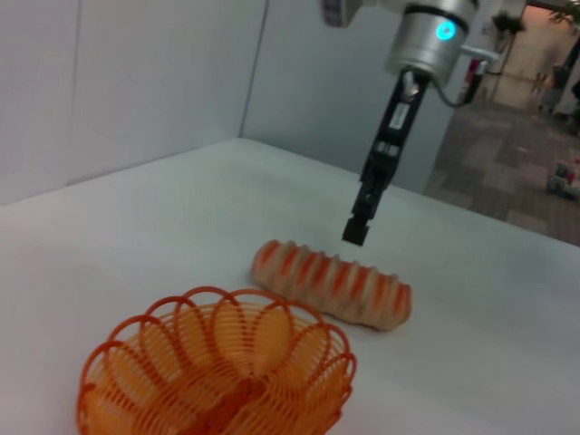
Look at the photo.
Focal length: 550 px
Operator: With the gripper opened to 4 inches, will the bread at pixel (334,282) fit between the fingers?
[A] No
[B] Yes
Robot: B
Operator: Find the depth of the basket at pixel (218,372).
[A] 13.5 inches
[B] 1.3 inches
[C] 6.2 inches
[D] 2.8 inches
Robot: A
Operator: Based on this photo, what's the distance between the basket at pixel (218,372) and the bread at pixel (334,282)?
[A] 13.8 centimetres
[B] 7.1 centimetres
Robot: A
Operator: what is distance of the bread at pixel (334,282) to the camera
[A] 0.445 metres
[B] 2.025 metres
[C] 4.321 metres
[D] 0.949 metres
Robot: A
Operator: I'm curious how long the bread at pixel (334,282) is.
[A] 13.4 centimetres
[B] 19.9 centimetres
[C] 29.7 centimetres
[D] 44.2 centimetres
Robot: A
